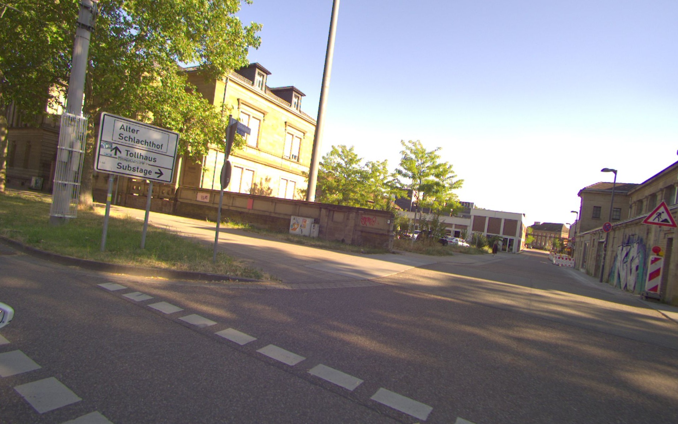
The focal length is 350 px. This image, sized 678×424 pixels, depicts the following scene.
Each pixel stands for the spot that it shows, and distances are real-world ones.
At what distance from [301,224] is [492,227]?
176 feet

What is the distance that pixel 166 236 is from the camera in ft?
36.2

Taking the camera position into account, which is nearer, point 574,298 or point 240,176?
point 574,298

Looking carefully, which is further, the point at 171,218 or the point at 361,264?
the point at 171,218

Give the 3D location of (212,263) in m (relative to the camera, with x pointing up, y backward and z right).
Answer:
(-0.85, -7.35, -2.71)

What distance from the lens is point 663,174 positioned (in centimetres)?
2614

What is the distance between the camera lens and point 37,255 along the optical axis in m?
7.14

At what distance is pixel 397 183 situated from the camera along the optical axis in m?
22.5

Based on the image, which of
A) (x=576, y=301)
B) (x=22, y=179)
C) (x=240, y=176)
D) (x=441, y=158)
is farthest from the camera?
(x=22, y=179)

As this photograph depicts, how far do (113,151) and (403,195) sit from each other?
969 inches

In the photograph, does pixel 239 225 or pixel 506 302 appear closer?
pixel 506 302

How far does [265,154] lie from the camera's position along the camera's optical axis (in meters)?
27.7

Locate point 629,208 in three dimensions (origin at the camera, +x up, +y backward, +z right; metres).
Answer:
(1.26, -36.98, 30.71)

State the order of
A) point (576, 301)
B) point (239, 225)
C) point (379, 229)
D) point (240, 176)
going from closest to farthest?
point (576, 301)
point (379, 229)
point (239, 225)
point (240, 176)

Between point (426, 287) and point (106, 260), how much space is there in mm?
6802

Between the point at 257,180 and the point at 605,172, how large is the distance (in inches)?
915

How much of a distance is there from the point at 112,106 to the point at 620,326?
61.7 feet

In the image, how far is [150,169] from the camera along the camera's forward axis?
806 cm

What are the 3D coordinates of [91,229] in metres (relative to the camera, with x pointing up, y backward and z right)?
(-0.23, -10.62, -7.57)

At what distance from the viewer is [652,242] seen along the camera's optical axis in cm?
1337

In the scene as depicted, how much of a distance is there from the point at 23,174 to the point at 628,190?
60.5m

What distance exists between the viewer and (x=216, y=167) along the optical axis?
23753 millimetres

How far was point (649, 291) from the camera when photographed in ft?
40.0
